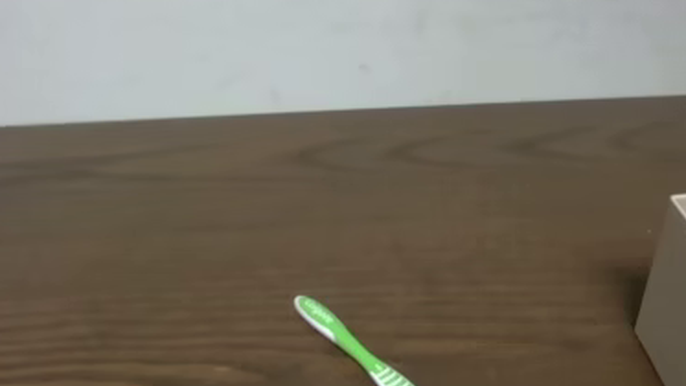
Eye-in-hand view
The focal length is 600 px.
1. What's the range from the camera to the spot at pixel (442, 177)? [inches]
19.2 in
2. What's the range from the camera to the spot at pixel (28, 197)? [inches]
19.7 in
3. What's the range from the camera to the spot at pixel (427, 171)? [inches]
19.5 in
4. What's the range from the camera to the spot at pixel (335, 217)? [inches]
17.6 in
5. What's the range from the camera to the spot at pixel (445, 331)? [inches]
13.2 in
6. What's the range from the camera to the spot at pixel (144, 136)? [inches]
23.0 in
